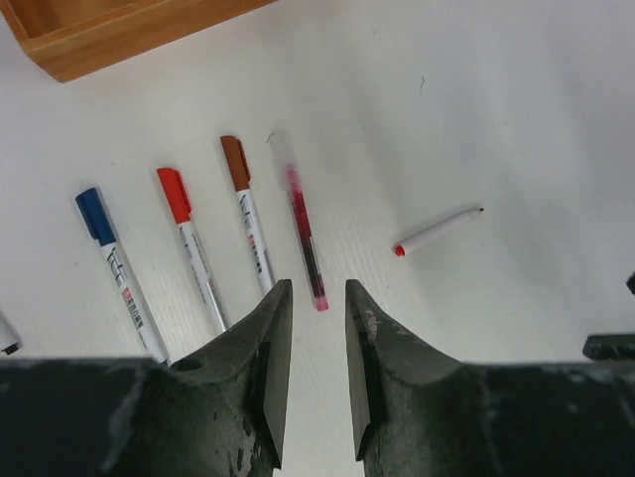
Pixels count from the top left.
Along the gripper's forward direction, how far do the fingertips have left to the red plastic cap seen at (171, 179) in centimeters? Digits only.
12.9
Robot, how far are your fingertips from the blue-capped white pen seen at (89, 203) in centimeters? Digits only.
20.2
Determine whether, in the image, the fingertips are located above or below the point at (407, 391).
above
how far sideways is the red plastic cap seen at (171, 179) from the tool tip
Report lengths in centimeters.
10.6 left
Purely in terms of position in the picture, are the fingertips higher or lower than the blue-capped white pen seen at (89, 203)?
lower
